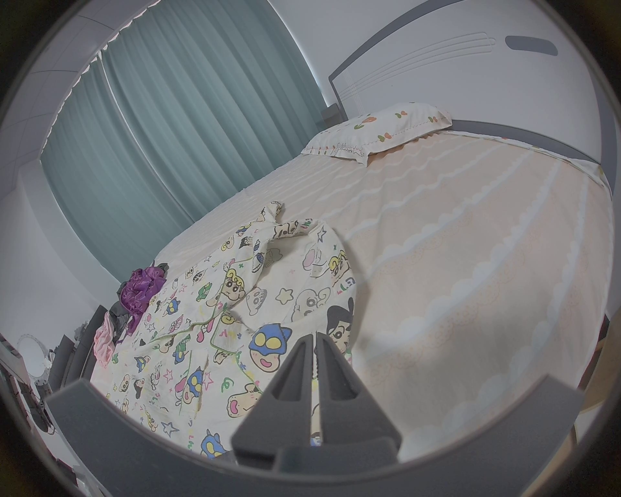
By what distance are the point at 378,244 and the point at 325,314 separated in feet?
0.387

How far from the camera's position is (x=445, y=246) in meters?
0.146

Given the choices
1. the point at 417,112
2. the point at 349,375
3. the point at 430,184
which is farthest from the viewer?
the point at 417,112

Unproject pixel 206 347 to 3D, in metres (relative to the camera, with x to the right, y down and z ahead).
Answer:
(-0.141, 0.133, 0.185)

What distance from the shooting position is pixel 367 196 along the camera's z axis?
283 millimetres

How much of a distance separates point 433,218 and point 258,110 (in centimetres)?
158.8

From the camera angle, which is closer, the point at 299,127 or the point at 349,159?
the point at 349,159

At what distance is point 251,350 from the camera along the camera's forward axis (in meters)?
0.128

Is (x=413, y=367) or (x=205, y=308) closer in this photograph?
(x=413, y=367)

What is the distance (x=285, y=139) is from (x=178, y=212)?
1238 millimetres

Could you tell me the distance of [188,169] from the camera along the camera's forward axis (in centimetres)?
120.5

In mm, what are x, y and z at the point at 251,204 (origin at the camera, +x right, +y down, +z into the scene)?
(-241, -182, 651)

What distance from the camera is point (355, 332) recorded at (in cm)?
13.2

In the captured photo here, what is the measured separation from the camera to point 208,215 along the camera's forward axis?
1.102 m

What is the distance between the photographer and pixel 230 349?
159 mm

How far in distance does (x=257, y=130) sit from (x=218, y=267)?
1.395 metres

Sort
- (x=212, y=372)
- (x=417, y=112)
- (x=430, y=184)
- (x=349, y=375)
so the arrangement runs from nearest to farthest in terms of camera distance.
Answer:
(x=349, y=375)
(x=212, y=372)
(x=430, y=184)
(x=417, y=112)

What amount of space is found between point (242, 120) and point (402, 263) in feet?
5.280

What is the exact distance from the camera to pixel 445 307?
0.109 metres

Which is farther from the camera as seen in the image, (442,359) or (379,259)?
(379,259)

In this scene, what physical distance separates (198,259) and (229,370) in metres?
0.442

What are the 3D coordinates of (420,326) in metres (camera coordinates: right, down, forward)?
(0.087, 0.061, 0.110)

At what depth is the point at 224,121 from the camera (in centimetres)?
109.6
